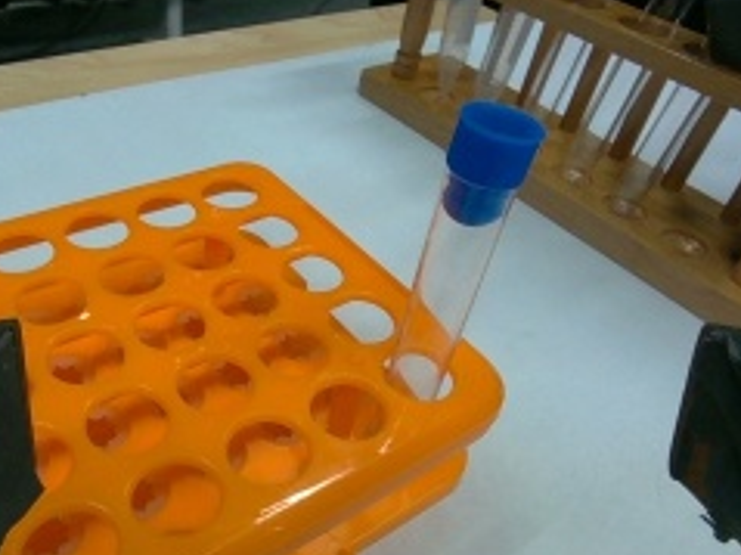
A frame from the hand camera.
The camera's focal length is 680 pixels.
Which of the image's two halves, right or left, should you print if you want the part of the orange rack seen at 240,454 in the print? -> Left
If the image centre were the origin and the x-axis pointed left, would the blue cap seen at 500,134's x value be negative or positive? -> Negative
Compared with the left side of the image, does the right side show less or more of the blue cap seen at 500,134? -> More
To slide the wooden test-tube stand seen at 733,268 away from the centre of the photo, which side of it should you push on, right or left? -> Left
